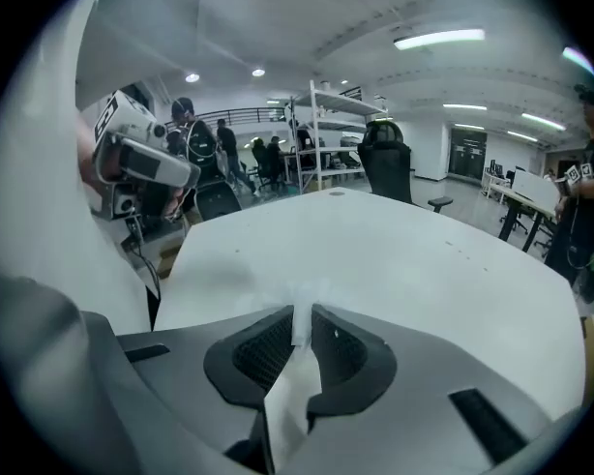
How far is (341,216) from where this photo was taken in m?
0.340

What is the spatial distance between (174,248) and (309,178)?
7.276 ft

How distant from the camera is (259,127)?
15.882ft

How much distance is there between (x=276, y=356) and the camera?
8.1 centimetres

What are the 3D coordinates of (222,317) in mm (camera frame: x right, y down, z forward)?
(-85, 90, 144)

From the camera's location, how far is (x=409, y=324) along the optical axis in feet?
0.349

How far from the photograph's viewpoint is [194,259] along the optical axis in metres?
0.252

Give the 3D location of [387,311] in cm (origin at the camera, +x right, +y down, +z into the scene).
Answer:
(9.2, 7.6, 12.6)

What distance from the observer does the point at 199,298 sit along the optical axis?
0.558 ft

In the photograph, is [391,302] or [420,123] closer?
[391,302]

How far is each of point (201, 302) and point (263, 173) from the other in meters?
3.481

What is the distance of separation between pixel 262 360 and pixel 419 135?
22.792 feet

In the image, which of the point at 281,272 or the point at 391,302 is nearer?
the point at 391,302

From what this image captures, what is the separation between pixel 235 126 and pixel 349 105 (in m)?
4.493

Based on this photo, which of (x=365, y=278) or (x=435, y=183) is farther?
(x=435, y=183)

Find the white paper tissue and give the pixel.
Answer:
[297,376]

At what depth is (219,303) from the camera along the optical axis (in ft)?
0.532

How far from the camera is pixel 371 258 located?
19.8 cm
